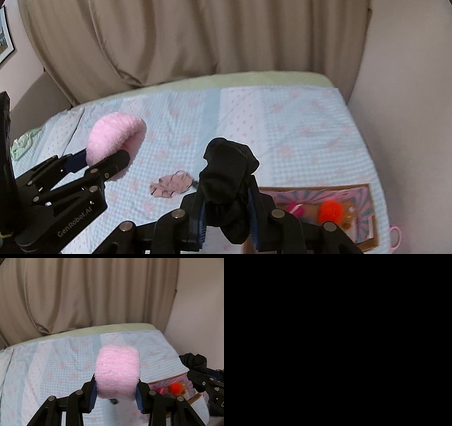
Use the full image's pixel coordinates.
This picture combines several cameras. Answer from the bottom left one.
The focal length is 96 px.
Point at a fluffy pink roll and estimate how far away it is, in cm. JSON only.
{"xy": [117, 371], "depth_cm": 10.3}
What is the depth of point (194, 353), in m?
0.621
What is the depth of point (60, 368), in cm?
52.3
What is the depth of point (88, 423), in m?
0.329
